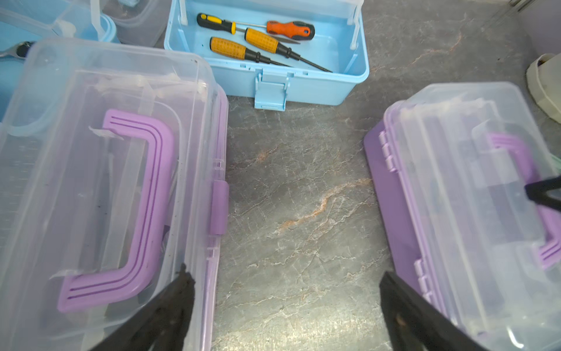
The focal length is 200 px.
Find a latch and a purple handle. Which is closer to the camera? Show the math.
Latch: pixel (271, 83), depth ≈ 27.2 cm
Purple handle: pixel (88, 290), depth ≈ 12.2 cm
Depths: 12.2 < 27.2
Answer: purple handle
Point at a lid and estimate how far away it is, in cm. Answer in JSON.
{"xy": [110, 171], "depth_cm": 14.6}
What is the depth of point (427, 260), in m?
0.200
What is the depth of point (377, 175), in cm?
29.9
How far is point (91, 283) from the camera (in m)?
0.123
